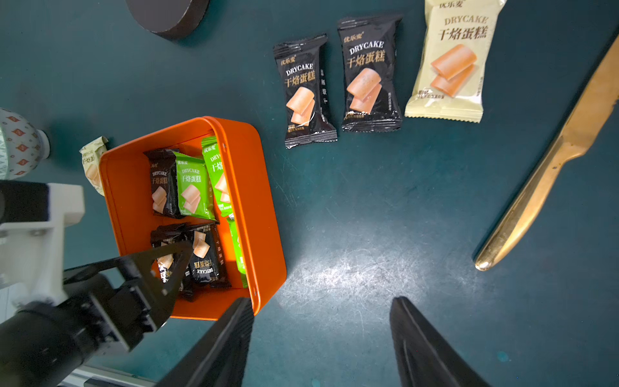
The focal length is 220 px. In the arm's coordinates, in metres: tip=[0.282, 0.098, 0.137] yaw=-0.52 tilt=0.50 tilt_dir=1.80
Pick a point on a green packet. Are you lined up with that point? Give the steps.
Green packet: at (192, 176)
Where the gripper would land: (364, 233)
Gap right in the image ≈ -0.204 m
Gap up in the image ≈ 0.048 m
Image right, in the arm's axes = (cos(yaw), sin(yaw)) = (cos(-0.52), sin(-0.52)) = (0.868, -0.497)
Image up, in the arm's axes = (-sin(yaw), cos(yaw)) = (0.497, 0.868)
Move = gap right × image right + gap up × image up = -0.204 × (0.868, -0.497) + 0.048 × (0.497, 0.868) = (-0.153, 0.143) m
Goal = tip + move = (0.282, 0.098) + (-0.153, 0.143) = (0.129, 0.241) m
Length of the move = √((-0.153)² + 0.143²) = 0.209 m
Lined up (within 0.02 m)? 0.209 ≥ 0.02, so no
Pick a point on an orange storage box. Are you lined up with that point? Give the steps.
Orange storage box: at (123, 167)
Where the gripper would land: (364, 233)
Gap right in the image ≈ -0.294 m
Gap up in the image ≈ 0.057 m
Image right, in the arm's axes = (cos(yaw), sin(yaw)) = (cos(-0.52), sin(-0.52)) = (0.868, -0.497)
Image up, in the arm's axes = (-sin(yaw), cos(yaw)) = (0.497, 0.868)
Move = gap right × image right + gap up × image up = -0.294 × (0.868, -0.497) + 0.057 × (0.497, 0.868) = (-0.227, 0.196) m
Goal = tip + move = (0.282, 0.098) + (-0.227, 0.196) = (0.055, 0.294) m
Length of the move = √((-0.227)² + 0.196²) = 0.300 m
Lined up (within 0.02 m)? 0.300 ≥ 0.02, so no
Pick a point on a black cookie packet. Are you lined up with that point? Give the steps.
Black cookie packet: at (299, 54)
Where the gripper would land: (364, 233)
Gap right in the image ≈ -0.060 m
Gap up in the image ≈ 0.156 m
Image right, in the arm's axes = (cos(yaw), sin(yaw)) = (cos(-0.52), sin(-0.52)) = (0.868, -0.497)
Image up, in the arm's axes = (-sin(yaw), cos(yaw)) = (0.497, 0.868)
Move = gap right × image right + gap up × image up = -0.060 × (0.868, -0.497) + 0.156 × (0.497, 0.868) = (0.025, 0.165) m
Goal = tip + move = (0.282, 0.098) + (0.025, 0.165) = (0.307, 0.263) m
Length of the move = √(0.025² + 0.165²) = 0.167 m
Lined up (within 0.02 m)? 0.167 ≥ 0.02, so no
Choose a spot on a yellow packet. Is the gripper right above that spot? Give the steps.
Yellow packet: at (461, 22)
Where the gripper would land: (364, 233)
Gap right in the image ≈ 0.066 m
Gap up in the image ≈ 0.158 m
Image right, in the arm's axes = (cos(yaw), sin(yaw)) = (cos(-0.52), sin(-0.52)) = (0.868, -0.497)
Image up, in the arm's axes = (-sin(yaw), cos(yaw)) = (0.497, 0.868)
Move = gap right × image right + gap up × image up = 0.066 × (0.868, -0.497) + 0.158 × (0.497, 0.868) = (0.136, 0.104) m
Goal = tip + move = (0.282, 0.098) + (0.136, 0.104) = (0.418, 0.202) m
Length of the move = √(0.136² + 0.104²) = 0.171 m
Lined up (within 0.02 m)? 0.171 ≥ 0.02, so no
